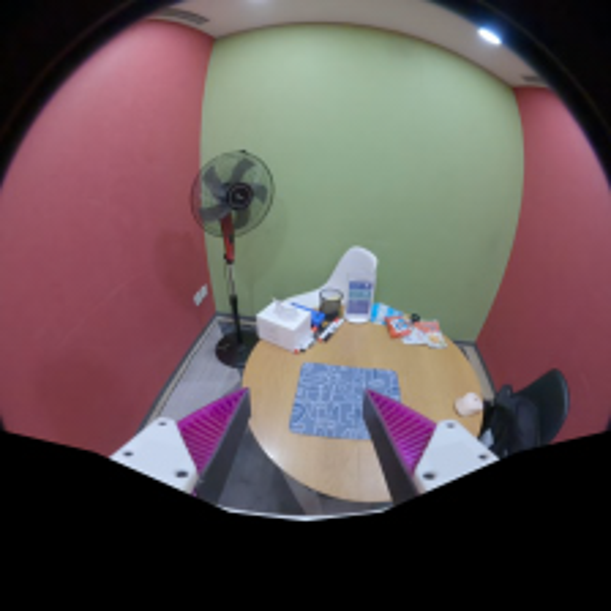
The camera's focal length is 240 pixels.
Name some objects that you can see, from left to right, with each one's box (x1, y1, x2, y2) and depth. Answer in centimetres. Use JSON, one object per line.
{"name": "black pedestal fan", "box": [191, 150, 273, 368], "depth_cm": 97.5}
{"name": "white tissue box", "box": [256, 303, 311, 352], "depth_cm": 73.3}
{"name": "white chair", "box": [286, 245, 376, 308], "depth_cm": 135.8}
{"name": "blue patterned placemat", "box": [289, 363, 401, 439], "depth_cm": 60.6}
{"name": "dark glass jar", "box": [319, 289, 344, 322], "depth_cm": 89.1}
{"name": "blue snack packet", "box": [371, 303, 404, 325], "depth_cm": 98.6}
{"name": "orange snack packet", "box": [385, 316, 412, 338], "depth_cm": 86.7}
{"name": "orange snack packet", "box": [415, 319, 439, 333], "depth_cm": 89.0}
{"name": "crumpled white tissue", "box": [456, 393, 483, 417], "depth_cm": 53.2}

